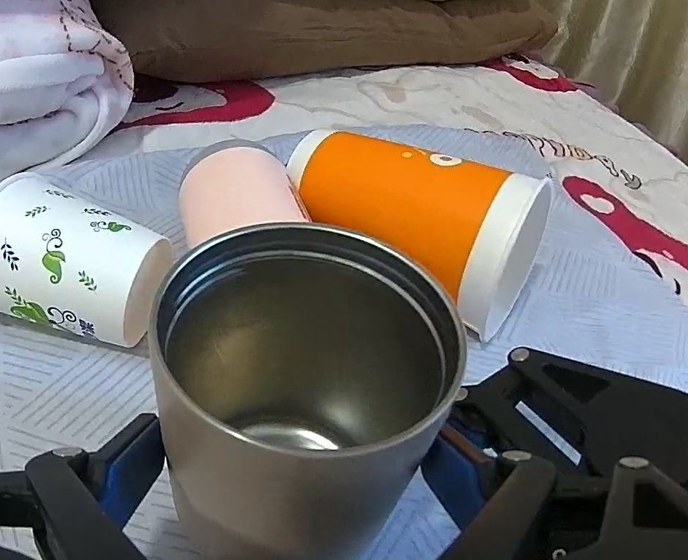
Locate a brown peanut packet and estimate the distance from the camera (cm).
I can't see the brown peanut packet here.
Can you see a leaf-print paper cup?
Yes.
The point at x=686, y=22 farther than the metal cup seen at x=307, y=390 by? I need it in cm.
66.4 centimetres.
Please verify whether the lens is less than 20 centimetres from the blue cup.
I can't see the blue cup here.
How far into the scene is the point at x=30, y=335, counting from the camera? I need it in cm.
22.0 centimetres.
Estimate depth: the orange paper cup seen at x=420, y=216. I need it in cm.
25.6 centimetres.
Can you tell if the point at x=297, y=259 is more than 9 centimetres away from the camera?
Yes.
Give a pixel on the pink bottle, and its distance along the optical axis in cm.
x=238, y=198, 24.2 centimetres
